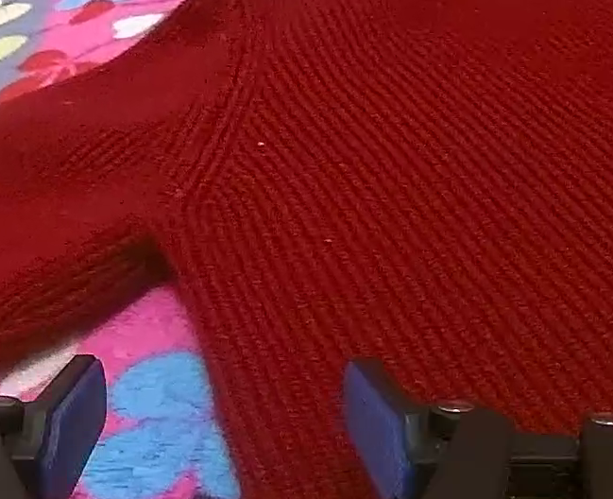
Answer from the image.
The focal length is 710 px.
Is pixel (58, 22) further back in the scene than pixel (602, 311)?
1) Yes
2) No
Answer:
1)
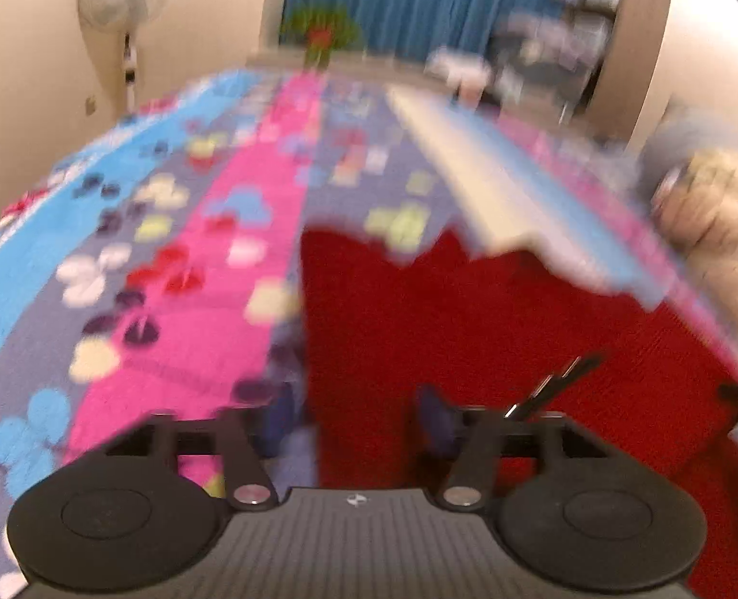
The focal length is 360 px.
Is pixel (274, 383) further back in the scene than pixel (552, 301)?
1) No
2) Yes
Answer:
1)
